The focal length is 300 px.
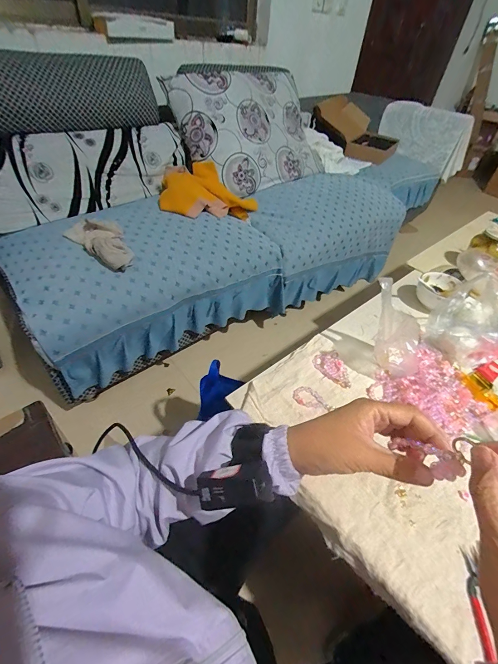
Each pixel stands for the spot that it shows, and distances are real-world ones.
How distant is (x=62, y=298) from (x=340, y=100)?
7.239ft

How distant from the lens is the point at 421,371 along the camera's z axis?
652 millimetres

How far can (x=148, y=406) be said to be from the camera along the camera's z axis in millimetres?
1276

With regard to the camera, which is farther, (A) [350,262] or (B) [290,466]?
(A) [350,262]

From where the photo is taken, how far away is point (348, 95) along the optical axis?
207.6 cm

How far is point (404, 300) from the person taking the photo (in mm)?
898

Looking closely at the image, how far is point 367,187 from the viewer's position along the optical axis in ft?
5.24

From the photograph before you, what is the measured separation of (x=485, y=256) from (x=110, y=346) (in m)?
1.20

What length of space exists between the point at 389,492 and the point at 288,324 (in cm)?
110.8

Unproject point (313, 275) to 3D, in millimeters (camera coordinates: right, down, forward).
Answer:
(298, -260, 1403)

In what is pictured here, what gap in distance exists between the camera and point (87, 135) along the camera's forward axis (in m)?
1.19

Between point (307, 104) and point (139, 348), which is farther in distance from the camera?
point (307, 104)

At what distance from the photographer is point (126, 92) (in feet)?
4.09

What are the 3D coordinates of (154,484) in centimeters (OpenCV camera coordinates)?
(-10.2, 16.5, 32.7)

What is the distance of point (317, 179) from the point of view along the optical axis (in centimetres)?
153.2

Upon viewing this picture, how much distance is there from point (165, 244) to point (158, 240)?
0.110 feet

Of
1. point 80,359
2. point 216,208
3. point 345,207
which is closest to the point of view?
point 80,359

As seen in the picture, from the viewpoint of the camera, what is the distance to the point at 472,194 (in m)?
2.10

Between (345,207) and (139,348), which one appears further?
(345,207)

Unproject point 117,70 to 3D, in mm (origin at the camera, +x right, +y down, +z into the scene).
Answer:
(-505, -1001, 1158)

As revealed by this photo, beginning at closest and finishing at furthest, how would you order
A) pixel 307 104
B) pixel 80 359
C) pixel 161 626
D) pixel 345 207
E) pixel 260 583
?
pixel 161 626, pixel 260 583, pixel 80 359, pixel 345 207, pixel 307 104

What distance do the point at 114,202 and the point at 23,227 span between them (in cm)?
34.5

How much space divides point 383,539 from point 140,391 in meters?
1.05
